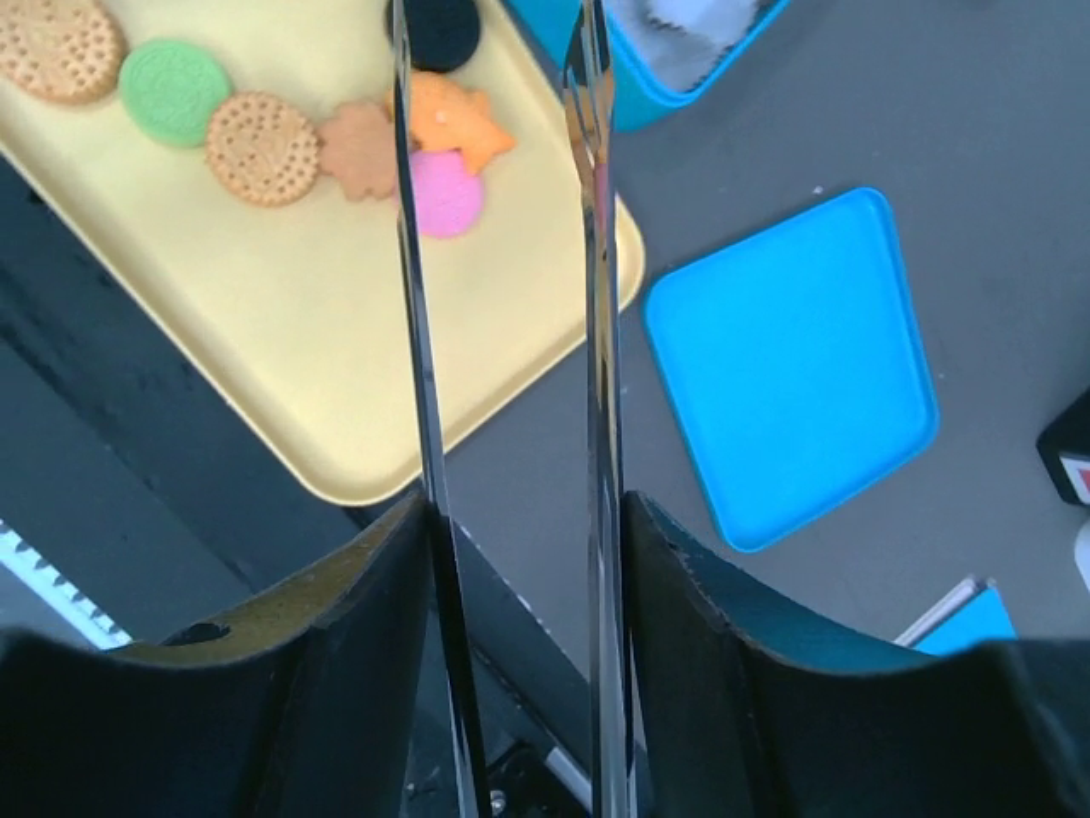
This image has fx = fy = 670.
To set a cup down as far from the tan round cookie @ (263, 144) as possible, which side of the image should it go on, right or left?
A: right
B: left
A: right
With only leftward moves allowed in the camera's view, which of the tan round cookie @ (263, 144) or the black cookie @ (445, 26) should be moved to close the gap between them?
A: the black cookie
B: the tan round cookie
A: the black cookie
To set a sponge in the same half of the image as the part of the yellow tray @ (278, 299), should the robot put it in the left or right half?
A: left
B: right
A: left
